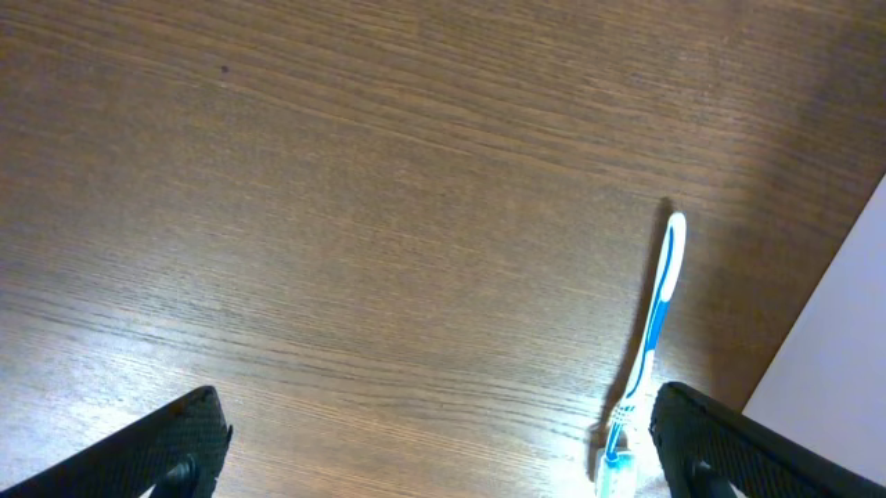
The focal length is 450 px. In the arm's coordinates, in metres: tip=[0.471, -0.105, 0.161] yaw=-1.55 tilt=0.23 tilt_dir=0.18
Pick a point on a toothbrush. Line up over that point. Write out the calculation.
Toothbrush: pixel (616, 469)
Where the gripper would land: (453, 241)
Gap right in the picture ≈ 0.106 m
Gap up in the picture ≈ -0.142 m
Picture right, in the arm's axes = (cos(yaw), sin(yaw)) = (cos(-1.55), sin(-1.55)) = (0.021, -1.000)
Picture up, in the arm's axes = (-sin(yaw), cos(yaw)) = (1.000, 0.021)
Move = gap right · picture right + gap up · picture up = 0.106 · (0.021, -1.000) + (-0.142) · (1.000, 0.021) = (-0.140, -0.109) m
New position = tip + move = (0.471, -0.105) + (-0.140, -0.109) = (0.331, -0.214) m
Length of the move = √((-0.140)² + (-0.109)²) = 0.177 m
Lined up before the move (within 0.02 m)? 0.177 ≥ 0.02, so no
